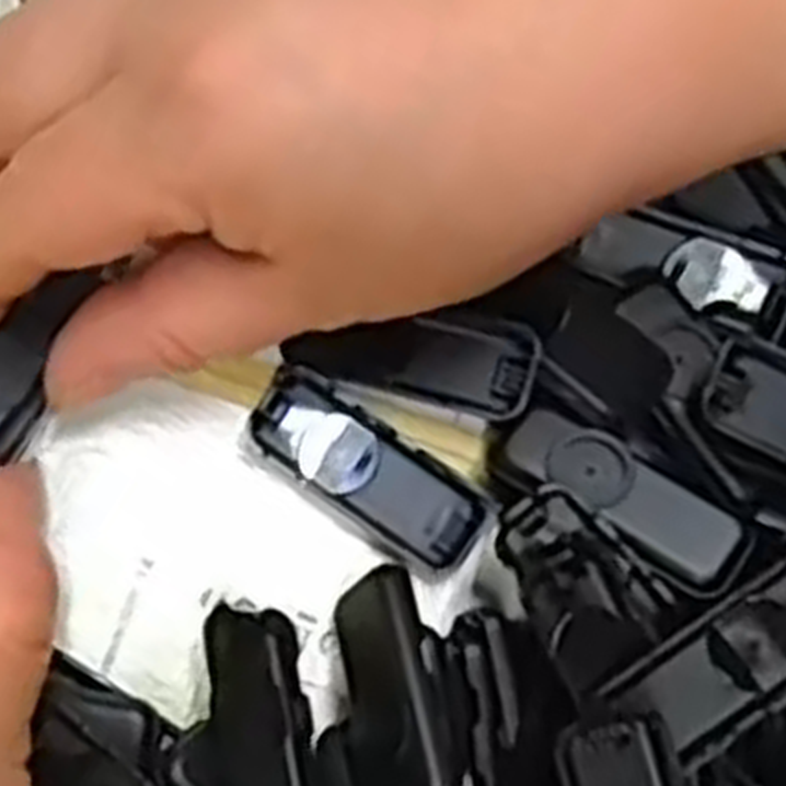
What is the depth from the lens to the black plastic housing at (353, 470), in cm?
27.0
